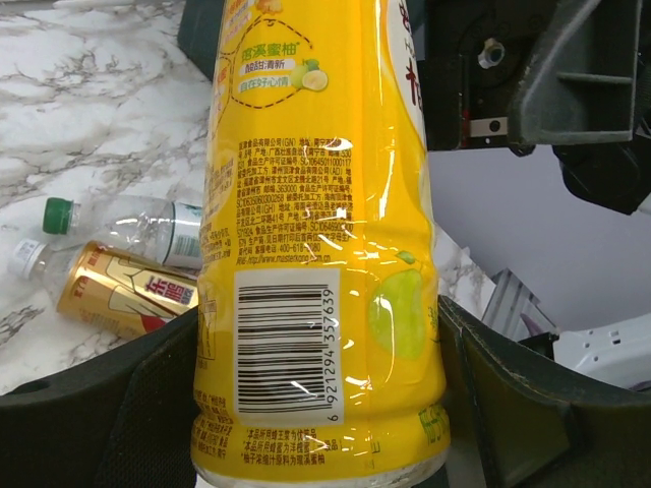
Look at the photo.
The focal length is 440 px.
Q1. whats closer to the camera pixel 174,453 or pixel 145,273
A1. pixel 174,453

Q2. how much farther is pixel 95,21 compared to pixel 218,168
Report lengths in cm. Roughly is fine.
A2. 49

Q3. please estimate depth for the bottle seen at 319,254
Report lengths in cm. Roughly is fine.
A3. 9

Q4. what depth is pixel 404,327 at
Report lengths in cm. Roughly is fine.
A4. 9

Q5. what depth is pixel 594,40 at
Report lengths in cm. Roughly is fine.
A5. 18

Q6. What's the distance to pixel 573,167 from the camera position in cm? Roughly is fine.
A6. 29

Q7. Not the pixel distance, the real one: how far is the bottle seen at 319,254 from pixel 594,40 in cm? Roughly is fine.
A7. 17

